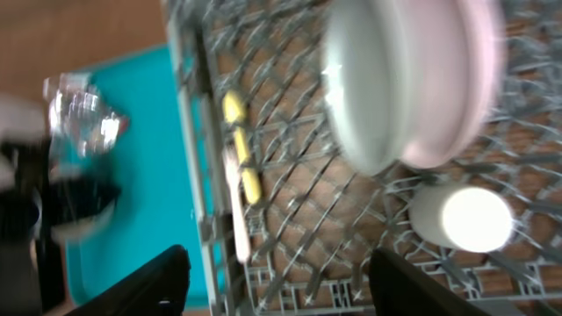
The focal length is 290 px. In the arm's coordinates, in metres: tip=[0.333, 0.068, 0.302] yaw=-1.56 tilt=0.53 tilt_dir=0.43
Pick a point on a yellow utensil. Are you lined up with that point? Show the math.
Yellow utensil: at (233, 106)
Going straight down, the gripper lands at: (331, 193)
Offset right in the picture ≈ -0.133 m
Offset up in the picture ≈ 0.120 m
Picture right, in the arm's axes = (cos(yaw), sin(yaw)) = (cos(-1.56), sin(-1.56)) = (0.011, -1.000)
Picture up, in the arm's axes = (-sin(yaw), cos(yaw)) = (1.000, 0.011)
Move = offset right × picture right + offset up × picture up = -0.133 × (0.011, -1.000) + 0.120 × (1.000, 0.011) = (0.119, 0.134) m
New position = tip + move = (0.333, 0.068) + (0.119, 0.134) = (0.452, 0.202) m
Length of the move = √(0.119² + 0.134²) = 0.179 m
Lined up (within 0.02 m)? 0.179 ≥ 0.02, so no
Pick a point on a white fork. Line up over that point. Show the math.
White fork: at (229, 154)
Going straight down, the gripper lands at: (331, 193)
Offset right in the picture ≈ -0.140 m
Offset up in the picture ≈ 0.055 m
Picture right, in the arm's axes = (cos(yaw), sin(yaw)) = (cos(-1.56), sin(-1.56)) = (0.011, -1.000)
Picture up, in the arm's axes = (-sin(yaw), cos(yaw)) = (1.000, 0.011)
Move = offset right × picture right + offset up × picture up = -0.140 × (0.011, -1.000) + 0.055 × (1.000, 0.011) = (0.053, 0.141) m
New position = tip + move = (0.333, 0.068) + (0.053, 0.141) = (0.386, 0.209) m
Length of the move = √(0.053² + 0.141²) = 0.151 m
Already lined up (within 0.02 m)? 0.151 ≥ 0.02, so no
